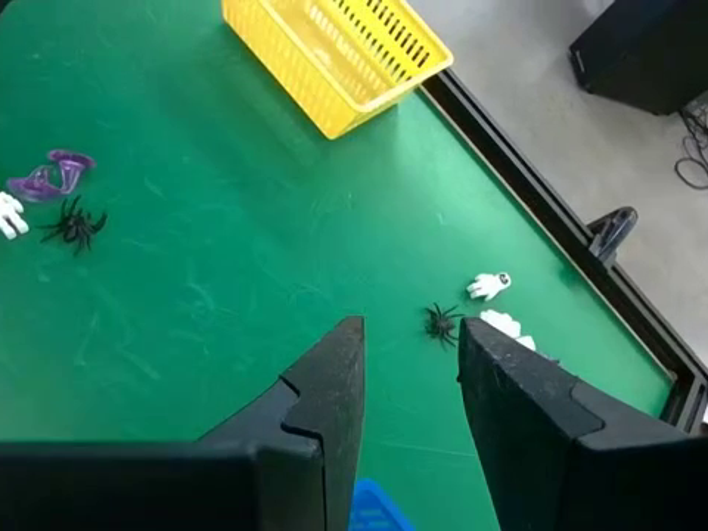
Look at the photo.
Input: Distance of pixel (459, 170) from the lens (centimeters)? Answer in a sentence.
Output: The depth of pixel (459, 170) is 39.6 centimeters.
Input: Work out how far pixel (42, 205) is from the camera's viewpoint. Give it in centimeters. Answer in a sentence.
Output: From the lens, pixel (42, 205) is about 26.4 centimeters away.
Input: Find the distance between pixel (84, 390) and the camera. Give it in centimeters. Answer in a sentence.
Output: The picture puts pixel (84, 390) at a depth of 24.0 centimeters.
